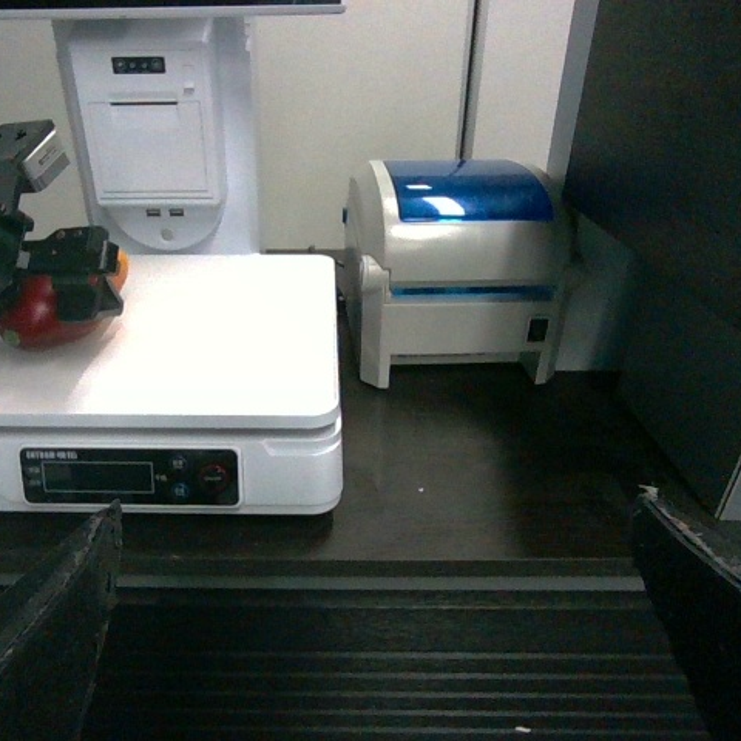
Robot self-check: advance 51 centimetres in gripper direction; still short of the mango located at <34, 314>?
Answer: no
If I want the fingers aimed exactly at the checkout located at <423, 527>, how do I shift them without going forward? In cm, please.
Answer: 6.4 right, 21.7 down
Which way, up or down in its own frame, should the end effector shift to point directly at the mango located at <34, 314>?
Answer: down
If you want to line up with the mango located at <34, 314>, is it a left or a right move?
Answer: left
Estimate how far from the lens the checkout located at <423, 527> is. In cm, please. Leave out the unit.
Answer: 41.0
